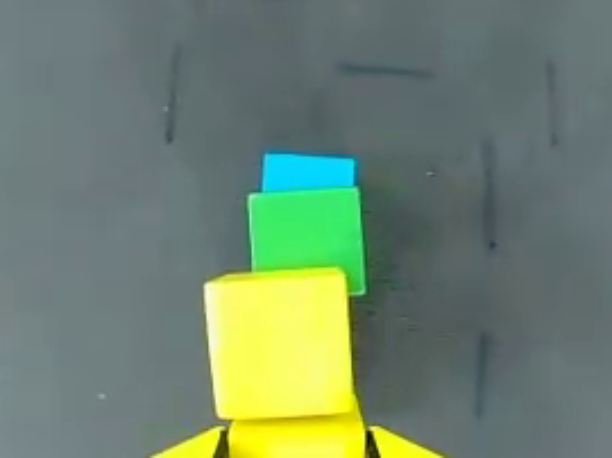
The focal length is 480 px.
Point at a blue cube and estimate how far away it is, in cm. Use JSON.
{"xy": [286, 168], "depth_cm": 15.6}
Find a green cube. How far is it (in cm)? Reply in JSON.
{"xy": [302, 230], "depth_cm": 12.8}
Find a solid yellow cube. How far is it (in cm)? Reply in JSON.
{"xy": [277, 323], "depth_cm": 9.8}
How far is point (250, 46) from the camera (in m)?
0.183
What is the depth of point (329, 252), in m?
0.128
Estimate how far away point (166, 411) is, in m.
0.189
